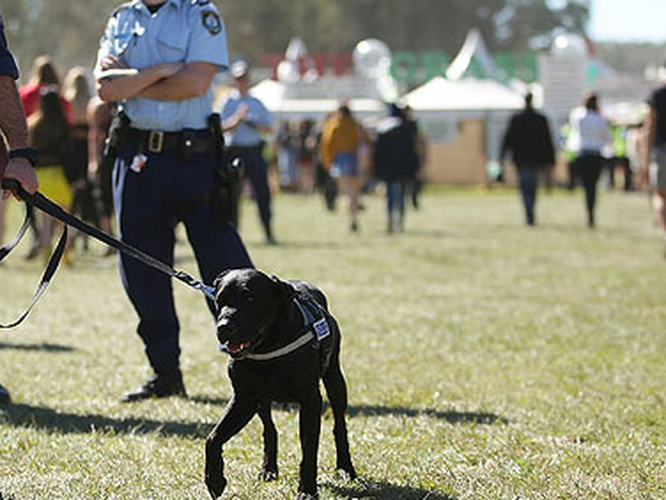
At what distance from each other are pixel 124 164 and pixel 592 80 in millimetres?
40134

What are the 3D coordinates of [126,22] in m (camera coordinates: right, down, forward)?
(-0.96, -1.06, 6.71)

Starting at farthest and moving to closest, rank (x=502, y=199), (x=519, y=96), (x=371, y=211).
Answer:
(x=519, y=96)
(x=502, y=199)
(x=371, y=211)

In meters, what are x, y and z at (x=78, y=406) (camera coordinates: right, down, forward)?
(-1.18, 0.73, 6.72)

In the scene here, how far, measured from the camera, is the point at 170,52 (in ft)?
21.7

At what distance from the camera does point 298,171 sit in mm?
36012

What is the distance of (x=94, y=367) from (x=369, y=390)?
1.77 m

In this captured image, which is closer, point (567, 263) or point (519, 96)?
point (567, 263)

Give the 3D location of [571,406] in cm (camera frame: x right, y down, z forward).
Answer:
(107, 70, 657)

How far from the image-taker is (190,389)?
7.22 m

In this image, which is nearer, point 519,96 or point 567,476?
point 567,476

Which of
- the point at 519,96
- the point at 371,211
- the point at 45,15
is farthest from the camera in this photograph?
the point at 45,15

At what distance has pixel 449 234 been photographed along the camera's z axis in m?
19.6

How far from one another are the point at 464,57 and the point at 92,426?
1470 inches

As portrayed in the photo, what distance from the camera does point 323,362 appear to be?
190 inches

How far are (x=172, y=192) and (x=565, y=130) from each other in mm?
32564

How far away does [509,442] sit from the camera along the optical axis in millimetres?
5748

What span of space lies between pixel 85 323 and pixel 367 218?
13567 mm

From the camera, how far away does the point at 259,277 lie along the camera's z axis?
451 cm

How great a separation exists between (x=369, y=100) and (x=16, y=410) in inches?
1434

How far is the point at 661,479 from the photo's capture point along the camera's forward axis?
16.6 feet

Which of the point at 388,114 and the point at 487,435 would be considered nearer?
the point at 487,435

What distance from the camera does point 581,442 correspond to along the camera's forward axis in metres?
5.76
